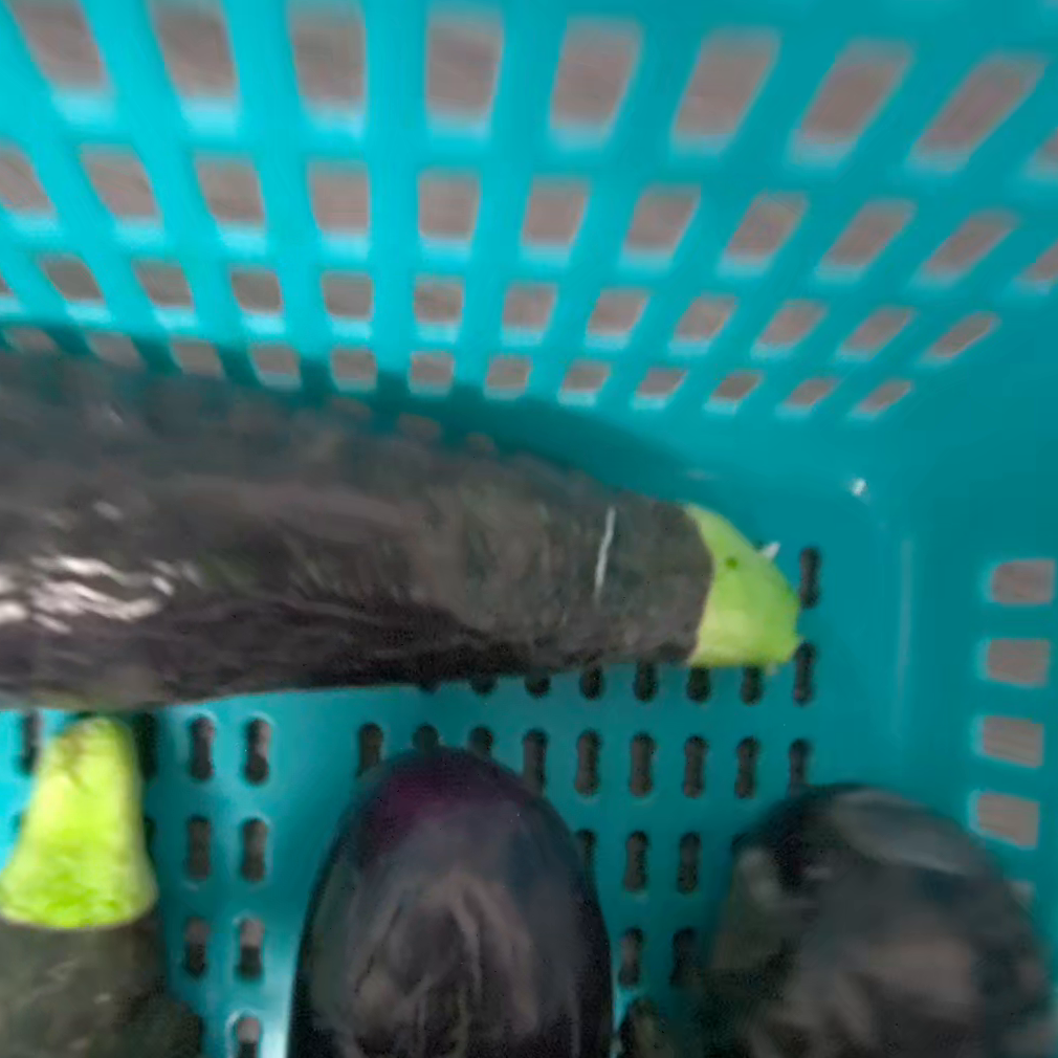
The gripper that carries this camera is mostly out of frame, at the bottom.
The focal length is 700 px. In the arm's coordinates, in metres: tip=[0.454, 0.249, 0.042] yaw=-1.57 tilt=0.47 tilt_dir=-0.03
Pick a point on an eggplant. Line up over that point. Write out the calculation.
Eggplant: pixel (445, 1006)
Spot straight below the gripper: (433, 1030)
Error right in the image ~ 0.001 m
Error up in the image ~ 0.012 m
Image right, in the arm's axes = (cos(yaw), sin(yaw)) = (cos(-1.57), sin(-1.57)) = (0.001, -1.000)
Image up, in the arm's axes = (-sin(yaw), cos(yaw)) = (1.000, 0.001)
Move = error right * image right + error up * image up = 0.001 * (0.001, -1.000) + 0.012 * (1.000, 0.001) = (0.012, -0.001) m
New position = tip + move = (0.454, 0.249) + (0.012, -0.001) = (0.466, 0.248) m
Distance to move = sqrt(0.012**2 + (-0.001)**2) = 0.012 m
Already lined up (within 0.02 m)? 0.012 < 0.02, so yes
